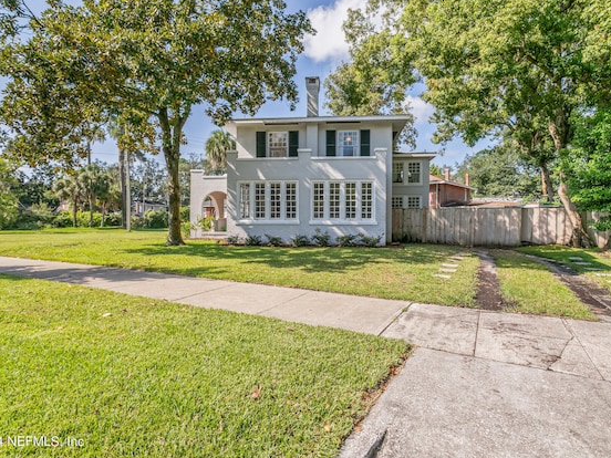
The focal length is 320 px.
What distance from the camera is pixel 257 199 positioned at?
16026 mm

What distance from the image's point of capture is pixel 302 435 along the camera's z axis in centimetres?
222

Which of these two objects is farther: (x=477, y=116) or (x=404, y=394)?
(x=477, y=116)

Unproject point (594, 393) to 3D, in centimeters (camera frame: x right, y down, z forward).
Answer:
(255, 145, 276)

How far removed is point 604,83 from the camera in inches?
452

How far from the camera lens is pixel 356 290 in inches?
250

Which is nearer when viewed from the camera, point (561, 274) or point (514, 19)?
point (561, 274)

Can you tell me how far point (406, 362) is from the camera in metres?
3.37

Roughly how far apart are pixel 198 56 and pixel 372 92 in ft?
53.4

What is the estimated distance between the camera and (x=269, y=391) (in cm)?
271

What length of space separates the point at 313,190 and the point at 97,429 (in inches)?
536

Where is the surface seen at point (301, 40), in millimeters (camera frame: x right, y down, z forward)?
(-161, -8666, 14724)

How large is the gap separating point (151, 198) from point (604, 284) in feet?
252

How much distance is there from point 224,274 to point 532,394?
21.4 ft

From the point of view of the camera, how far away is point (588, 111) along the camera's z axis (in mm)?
13971

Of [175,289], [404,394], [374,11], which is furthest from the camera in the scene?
[374,11]

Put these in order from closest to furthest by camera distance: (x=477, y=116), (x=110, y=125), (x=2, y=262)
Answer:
1. (x=2, y=262)
2. (x=477, y=116)
3. (x=110, y=125)

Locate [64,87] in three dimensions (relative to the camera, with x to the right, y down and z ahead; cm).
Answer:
(-788, -464, 1082)

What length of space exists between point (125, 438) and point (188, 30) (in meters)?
11.2

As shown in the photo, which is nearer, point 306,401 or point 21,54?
point 306,401

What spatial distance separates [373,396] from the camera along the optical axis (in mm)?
2729

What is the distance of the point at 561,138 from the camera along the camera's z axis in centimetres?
1441

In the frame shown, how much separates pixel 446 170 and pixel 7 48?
3287 centimetres
